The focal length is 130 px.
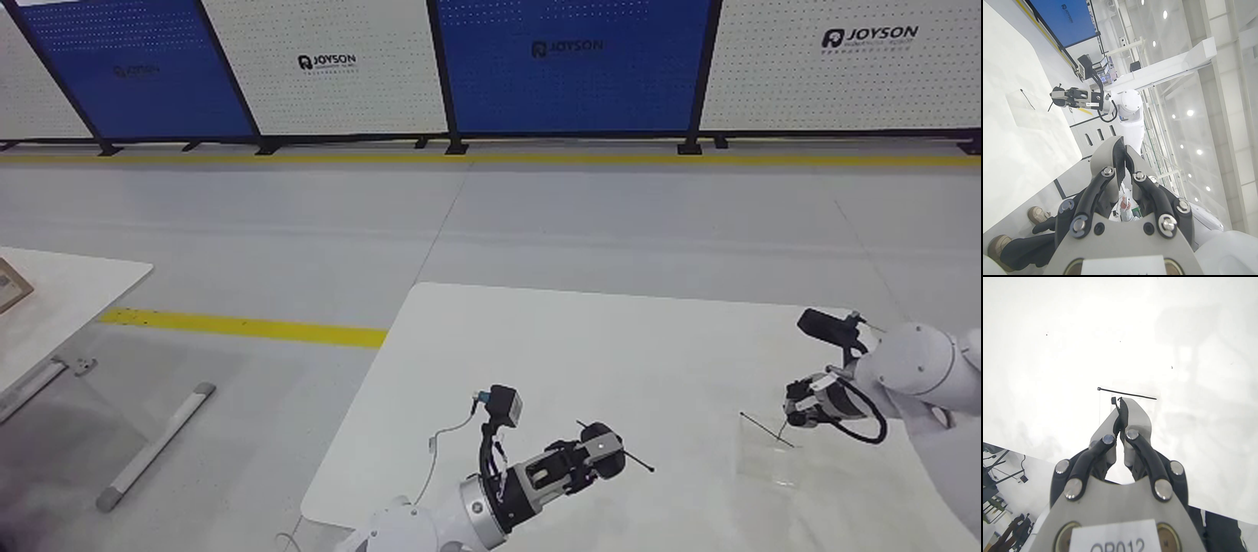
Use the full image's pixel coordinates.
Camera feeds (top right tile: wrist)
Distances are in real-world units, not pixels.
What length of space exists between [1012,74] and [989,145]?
0.27 metres

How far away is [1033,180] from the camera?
1.071 ft

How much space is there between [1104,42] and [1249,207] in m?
5.87

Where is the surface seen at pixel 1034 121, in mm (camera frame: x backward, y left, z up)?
(-418, 299, 54)

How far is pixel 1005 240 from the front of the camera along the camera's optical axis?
0.67 metres

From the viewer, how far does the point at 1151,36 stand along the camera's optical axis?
3.68 metres

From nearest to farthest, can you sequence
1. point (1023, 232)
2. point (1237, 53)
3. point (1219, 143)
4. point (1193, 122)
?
1. point (1023, 232)
2. point (1237, 53)
3. point (1219, 143)
4. point (1193, 122)

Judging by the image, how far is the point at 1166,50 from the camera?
10.759 feet

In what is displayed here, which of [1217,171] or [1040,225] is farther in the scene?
[1217,171]

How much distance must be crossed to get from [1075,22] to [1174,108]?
312.2cm

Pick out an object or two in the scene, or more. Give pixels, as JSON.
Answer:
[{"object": "clear sheet", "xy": [1021, 117]}]

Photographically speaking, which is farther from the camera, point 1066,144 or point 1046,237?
point 1046,237

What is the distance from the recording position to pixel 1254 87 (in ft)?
5.91

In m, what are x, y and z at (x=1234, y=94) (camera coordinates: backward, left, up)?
(-2.012, -1.980, 0.752)

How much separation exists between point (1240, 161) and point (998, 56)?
129.68 inches

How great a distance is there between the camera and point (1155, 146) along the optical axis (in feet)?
16.01

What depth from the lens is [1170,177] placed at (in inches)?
168.56

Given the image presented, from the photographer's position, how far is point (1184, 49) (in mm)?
2708
